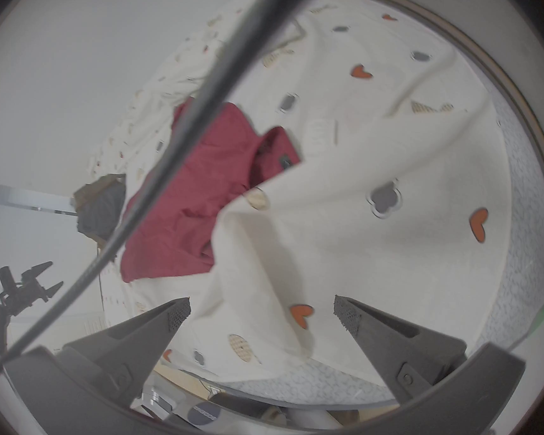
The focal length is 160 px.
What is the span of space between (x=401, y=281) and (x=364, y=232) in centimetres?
7.6

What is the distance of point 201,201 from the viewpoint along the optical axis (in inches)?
11.36

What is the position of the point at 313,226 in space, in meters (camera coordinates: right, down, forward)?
(0.054, 0.011, 0.208)

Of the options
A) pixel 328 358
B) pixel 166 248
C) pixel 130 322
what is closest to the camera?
pixel 130 322

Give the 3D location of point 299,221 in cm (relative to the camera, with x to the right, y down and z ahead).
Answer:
(3.5, 0.5, 20.2)

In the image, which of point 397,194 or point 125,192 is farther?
point 125,192

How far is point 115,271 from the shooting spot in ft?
1.856

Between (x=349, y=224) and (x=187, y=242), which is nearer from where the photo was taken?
(x=349, y=224)

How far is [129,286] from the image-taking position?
450mm

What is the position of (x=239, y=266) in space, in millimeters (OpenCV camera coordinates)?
(-32, 48, 155)

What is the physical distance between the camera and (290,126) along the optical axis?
0.814 feet

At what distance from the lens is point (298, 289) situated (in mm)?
211

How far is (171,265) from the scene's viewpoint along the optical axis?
1.046ft

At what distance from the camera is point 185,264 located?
29.5 centimetres

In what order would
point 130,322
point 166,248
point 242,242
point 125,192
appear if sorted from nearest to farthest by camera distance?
point 130,322 → point 242,242 → point 166,248 → point 125,192

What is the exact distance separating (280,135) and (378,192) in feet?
0.525

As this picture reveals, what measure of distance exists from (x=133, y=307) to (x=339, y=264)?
0.671 meters

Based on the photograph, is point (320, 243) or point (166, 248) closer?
point (320, 243)

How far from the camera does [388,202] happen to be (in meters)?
0.177

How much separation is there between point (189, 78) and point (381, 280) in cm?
64.6

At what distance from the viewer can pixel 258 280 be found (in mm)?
160

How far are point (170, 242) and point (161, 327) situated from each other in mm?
325

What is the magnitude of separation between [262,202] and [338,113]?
0.640 feet
